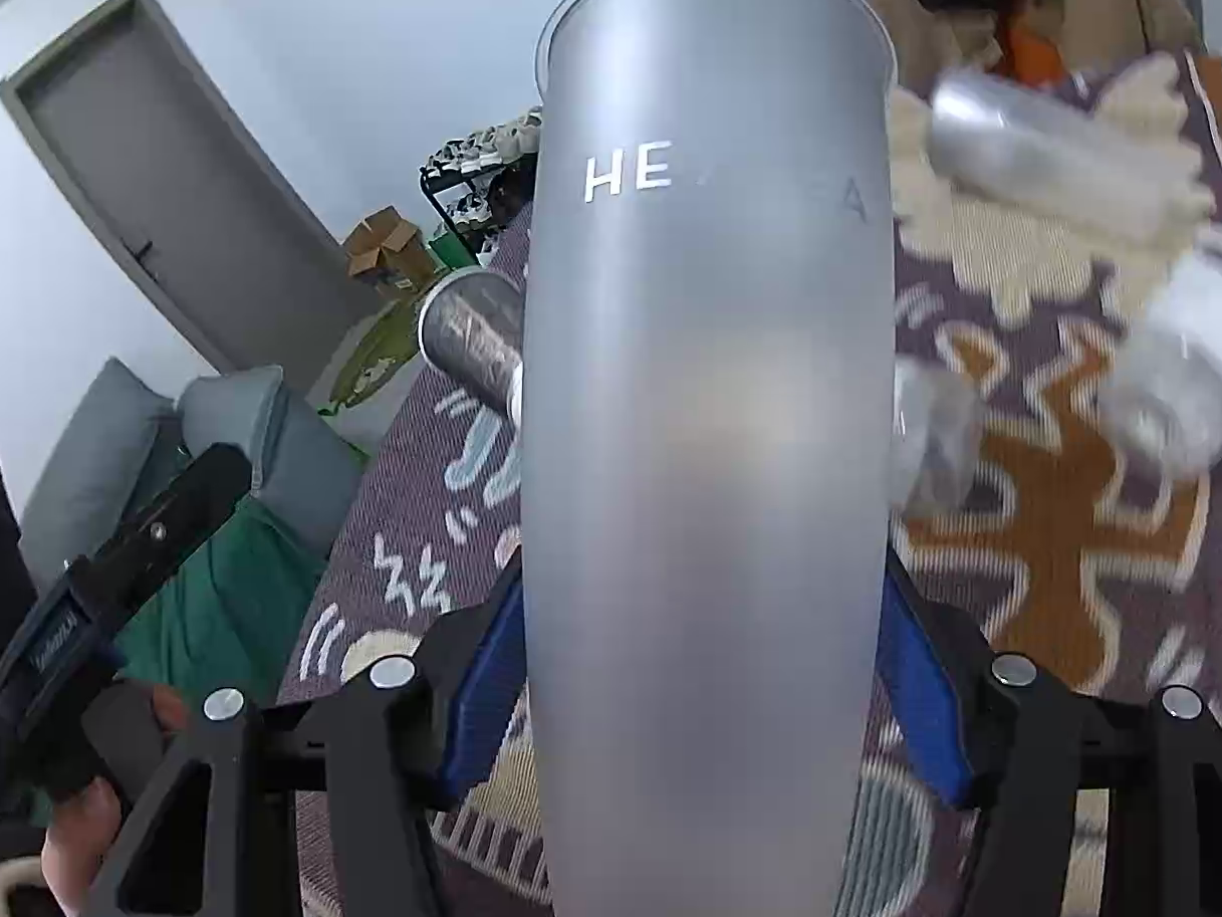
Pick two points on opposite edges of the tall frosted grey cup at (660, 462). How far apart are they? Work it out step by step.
True size ≈ 6.2 cm
Edge pixels: (522, 458), (886, 469)
Size in the image = √((886 - 522)² + (469 - 458)²) = 364 px
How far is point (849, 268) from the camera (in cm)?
10.1
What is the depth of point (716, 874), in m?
0.084
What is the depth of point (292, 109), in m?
1.986
